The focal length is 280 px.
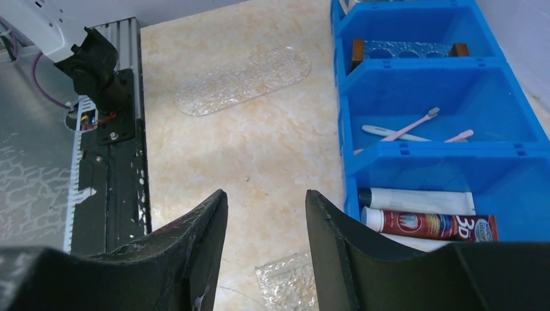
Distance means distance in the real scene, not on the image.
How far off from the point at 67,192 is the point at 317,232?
1.701 ft

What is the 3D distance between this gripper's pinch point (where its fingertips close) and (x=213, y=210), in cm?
4.3

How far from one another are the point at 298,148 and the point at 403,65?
209mm

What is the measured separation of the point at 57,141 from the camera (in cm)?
53.5

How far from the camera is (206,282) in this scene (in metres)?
0.100

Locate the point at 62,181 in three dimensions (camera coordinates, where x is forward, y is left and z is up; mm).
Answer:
(486, 373, -43)

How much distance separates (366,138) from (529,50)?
0.367m

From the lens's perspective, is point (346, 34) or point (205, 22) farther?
point (205, 22)

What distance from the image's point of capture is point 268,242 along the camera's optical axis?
41.1 cm

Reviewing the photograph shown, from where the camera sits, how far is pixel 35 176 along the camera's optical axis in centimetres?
49.6

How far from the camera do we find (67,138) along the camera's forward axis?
53.7 centimetres

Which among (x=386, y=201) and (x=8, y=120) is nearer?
(x=386, y=201)

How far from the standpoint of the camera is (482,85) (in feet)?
1.400

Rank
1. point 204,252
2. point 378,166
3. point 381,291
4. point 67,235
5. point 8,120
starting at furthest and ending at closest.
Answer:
point 8,120 > point 67,235 > point 378,166 > point 204,252 > point 381,291

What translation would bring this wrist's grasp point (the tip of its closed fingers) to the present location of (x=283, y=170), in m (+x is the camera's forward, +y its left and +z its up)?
(0.322, -0.018, -0.001)

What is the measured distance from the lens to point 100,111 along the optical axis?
0.542m

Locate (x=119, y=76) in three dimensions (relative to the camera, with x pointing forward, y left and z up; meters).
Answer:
(0.609, 0.341, 0.178)

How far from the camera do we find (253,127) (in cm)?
52.2

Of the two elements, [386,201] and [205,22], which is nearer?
[386,201]

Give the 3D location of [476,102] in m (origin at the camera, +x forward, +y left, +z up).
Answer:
(0.447, -0.324, 0.089)

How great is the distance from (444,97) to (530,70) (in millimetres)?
232

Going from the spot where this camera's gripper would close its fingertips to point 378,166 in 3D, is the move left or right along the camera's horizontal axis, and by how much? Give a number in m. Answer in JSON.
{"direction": "right", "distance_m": 0.137}

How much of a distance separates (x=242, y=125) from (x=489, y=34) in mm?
429

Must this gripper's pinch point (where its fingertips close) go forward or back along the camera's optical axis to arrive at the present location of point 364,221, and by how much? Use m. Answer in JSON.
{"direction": "forward", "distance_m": 0.239}

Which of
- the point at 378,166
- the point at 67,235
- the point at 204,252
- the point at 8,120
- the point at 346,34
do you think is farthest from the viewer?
the point at 8,120

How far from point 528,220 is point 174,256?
44.3 cm

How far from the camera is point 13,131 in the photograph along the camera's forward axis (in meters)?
0.557
